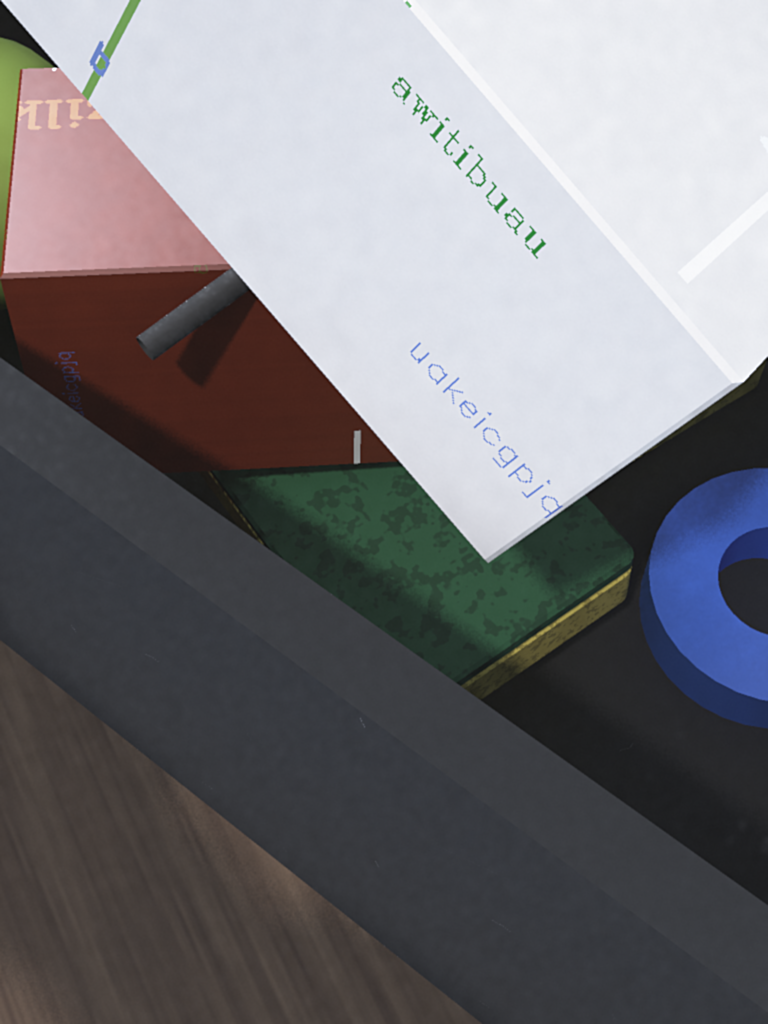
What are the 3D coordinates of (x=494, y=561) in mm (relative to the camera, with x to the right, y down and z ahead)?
(26, 12, 348)

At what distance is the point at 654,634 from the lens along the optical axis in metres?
0.385

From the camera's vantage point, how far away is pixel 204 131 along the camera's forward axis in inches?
8.31

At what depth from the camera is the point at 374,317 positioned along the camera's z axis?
21.0 centimetres

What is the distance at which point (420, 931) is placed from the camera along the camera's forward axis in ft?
1.025

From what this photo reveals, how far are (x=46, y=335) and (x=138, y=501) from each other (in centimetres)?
9.2

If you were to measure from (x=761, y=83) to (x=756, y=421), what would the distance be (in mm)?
224

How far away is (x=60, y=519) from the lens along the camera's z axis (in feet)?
0.800

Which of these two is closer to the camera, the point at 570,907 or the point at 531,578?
the point at 570,907

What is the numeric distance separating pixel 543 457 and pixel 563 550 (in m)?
0.145

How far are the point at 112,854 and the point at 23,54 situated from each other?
0.210 meters

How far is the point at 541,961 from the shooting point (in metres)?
0.256

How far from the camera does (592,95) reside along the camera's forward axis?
18.9 cm

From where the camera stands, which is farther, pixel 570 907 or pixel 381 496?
pixel 381 496

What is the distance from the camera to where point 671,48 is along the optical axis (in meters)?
0.203

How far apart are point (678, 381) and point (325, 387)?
0.152 metres

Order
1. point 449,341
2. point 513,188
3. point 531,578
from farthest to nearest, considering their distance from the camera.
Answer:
point 531,578 > point 449,341 > point 513,188

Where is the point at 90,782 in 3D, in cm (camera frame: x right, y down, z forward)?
(-7.7, 7.1, 38.2)

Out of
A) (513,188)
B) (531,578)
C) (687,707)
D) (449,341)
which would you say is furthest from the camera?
(687,707)

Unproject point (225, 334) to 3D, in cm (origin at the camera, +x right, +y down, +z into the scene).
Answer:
(-3.4, -3.8, 31.0)

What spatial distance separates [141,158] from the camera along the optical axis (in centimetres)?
22.2

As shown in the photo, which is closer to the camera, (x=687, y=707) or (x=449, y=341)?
(x=449, y=341)
